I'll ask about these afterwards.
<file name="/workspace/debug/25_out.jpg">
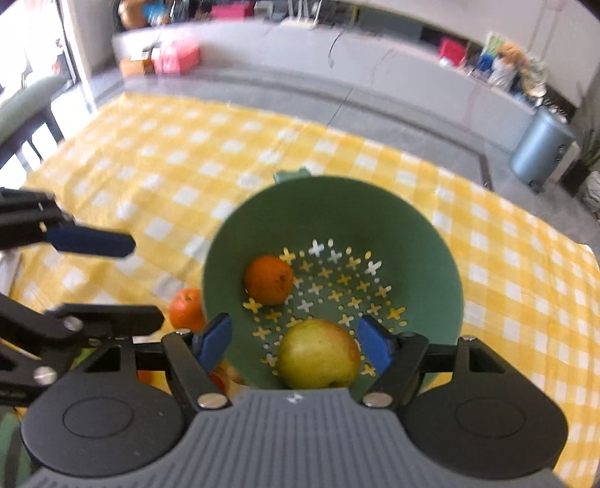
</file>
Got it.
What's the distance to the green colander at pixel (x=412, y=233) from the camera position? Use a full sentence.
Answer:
The distance between the lens and the green colander at pixel (x=412, y=233) is 0.239 m.
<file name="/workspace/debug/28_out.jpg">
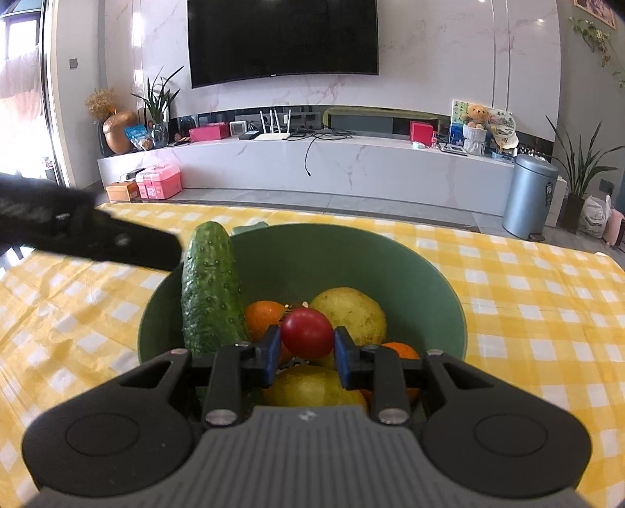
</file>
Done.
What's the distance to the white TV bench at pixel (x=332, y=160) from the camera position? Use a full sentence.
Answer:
The range from the camera to the white TV bench at pixel (x=332, y=160) is 1.514 m.
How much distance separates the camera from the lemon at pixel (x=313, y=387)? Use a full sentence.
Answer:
The lemon at pixel (x=313, y=387) has a depth from the camera of 0.141 m.
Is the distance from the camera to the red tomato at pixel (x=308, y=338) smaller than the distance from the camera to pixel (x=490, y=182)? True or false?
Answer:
True
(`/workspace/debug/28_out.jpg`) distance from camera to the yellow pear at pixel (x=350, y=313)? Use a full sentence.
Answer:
The distance from the camera to the yellow pear at pixel (x=350, y=313) is 0.187 m.
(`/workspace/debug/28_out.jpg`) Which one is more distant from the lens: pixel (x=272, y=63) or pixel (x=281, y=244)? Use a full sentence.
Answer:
Between pixel (x=281, y=244) and pixel (x=272, y=63), the one that lies farther from the camera is pixel (x=272, y=63).
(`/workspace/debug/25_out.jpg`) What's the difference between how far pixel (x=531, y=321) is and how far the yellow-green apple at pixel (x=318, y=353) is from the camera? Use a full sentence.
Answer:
The distance from the camera to pixel (x=531, y=321) exceeds that to the yellow-green apple at pixel (x=318, y=353) by 0.074 m.
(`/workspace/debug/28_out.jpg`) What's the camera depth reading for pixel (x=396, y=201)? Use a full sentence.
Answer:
Seen from the camera, pixel (x=396, y=201) lies at a depth of 1.531 m.
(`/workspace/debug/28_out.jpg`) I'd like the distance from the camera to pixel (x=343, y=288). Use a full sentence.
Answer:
Pixel (x=343, y=288) appears at a camera distance of 0.209 m.
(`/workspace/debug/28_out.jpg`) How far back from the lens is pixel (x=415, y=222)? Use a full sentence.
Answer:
From where the picture was taken, pixel (x=415, y=222) is about 1.333 m away.
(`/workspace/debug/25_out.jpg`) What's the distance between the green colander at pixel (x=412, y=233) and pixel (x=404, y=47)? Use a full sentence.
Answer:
The real-world distance between the green colander at pixel (x=412, y=233) and pixel (x=404, y=47) is approximately 1.482 m.
